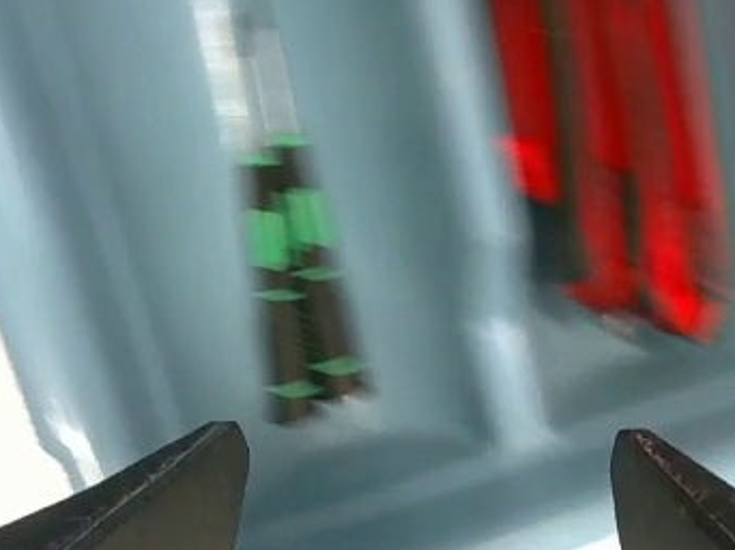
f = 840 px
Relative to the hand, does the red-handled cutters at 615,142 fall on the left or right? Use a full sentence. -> The red-handled cutters at 615,142 is positioned to the gripper's right.
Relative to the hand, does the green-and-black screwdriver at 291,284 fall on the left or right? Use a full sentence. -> The green-and-black screwdriver at 291,284 is positioned to the gripper's left.
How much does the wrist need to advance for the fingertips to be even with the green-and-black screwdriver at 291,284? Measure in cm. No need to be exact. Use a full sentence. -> Only counting the approach direction, the green-and-black screwdriver at 291,284 is forward of the fingertip plane by 13 cm.
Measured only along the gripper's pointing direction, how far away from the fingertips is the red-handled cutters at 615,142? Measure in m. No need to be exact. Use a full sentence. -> Ignoring sideways offset, the red-handled cutters at 615,142 is ahead of the fingertips along the gripper's axis by 0.16 m.
